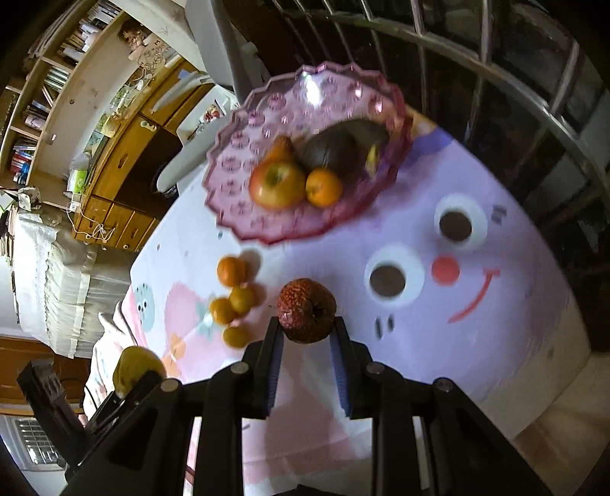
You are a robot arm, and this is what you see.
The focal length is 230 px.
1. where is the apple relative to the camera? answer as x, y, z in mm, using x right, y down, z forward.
(-33, -84, 239)
